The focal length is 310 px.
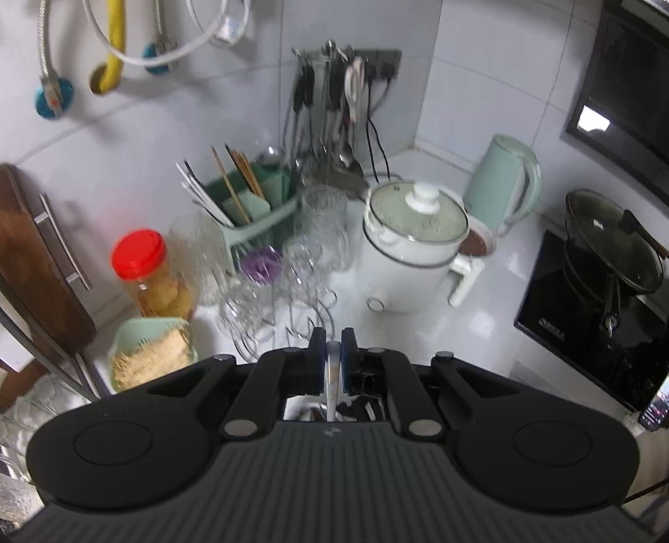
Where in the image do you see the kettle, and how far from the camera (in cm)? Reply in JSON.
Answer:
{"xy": [501, 183], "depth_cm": 65.2}

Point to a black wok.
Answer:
(615, 243)

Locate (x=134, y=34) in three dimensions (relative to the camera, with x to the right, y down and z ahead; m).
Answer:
(-0.249, -0.286, 0.249)

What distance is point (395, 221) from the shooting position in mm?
448

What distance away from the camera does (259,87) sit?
47.2cm

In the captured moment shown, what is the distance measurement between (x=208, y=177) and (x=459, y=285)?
482mm

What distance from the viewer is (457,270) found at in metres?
0.503

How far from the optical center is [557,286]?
625 millimetres

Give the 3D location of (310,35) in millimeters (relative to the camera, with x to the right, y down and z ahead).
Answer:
(-43, -431, 475)

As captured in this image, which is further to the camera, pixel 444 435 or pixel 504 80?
pixel 504 80

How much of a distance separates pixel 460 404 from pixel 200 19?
504 mm

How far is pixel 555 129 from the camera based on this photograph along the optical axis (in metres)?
0.695

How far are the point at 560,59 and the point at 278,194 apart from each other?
864 millimetres

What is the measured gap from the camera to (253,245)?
1.686 ft

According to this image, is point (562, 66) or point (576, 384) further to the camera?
point (562, 66)

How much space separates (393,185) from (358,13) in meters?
0.409

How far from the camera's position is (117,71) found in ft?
0.827

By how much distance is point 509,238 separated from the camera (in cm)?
75.7

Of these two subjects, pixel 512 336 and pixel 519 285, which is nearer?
pixel 512 336
